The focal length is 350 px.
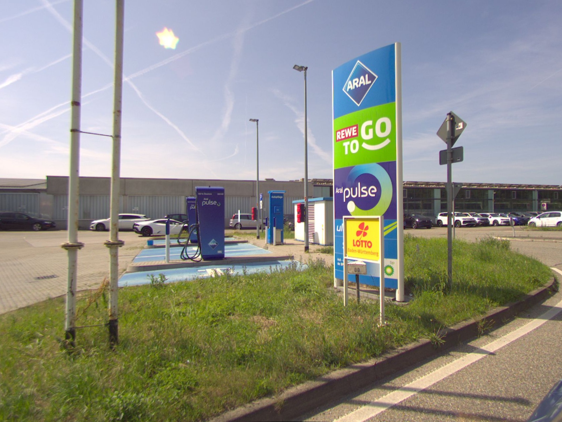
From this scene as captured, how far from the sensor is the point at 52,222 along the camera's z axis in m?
29.0

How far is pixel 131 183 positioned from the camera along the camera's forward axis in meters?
32.6

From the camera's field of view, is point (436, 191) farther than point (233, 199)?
Yes

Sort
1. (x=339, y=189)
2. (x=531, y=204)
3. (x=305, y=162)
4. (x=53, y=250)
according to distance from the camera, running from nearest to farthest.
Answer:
(x=339, y=189) < (x=305, y=162) < (x=53, y=250) < (x=531, y=204)

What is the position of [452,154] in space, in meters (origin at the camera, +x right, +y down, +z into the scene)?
(2.71, -0.85, 5.40)

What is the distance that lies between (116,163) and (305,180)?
876 cm

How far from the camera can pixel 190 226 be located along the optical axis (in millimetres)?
10777

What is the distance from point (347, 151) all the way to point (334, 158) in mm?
263

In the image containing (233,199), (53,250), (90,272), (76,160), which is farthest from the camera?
(233,199)

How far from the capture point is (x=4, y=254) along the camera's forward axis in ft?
48.6

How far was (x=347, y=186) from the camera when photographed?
598 centimetres

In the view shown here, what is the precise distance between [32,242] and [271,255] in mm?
15862

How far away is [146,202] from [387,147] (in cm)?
3112

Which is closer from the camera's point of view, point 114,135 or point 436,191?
point 114,135

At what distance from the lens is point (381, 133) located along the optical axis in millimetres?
5434

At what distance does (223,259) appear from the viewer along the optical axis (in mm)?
10859

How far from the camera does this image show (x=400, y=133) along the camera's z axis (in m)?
5.25

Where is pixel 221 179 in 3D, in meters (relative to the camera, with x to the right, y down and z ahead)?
(-5.90, -2.99, 34.67)

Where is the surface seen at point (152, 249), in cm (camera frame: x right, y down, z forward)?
(-582, 169, 1607)

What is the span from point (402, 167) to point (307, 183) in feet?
22.1

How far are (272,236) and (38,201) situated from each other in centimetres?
2586

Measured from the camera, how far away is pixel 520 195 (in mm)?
48030

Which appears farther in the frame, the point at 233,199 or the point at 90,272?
the point at 233,199
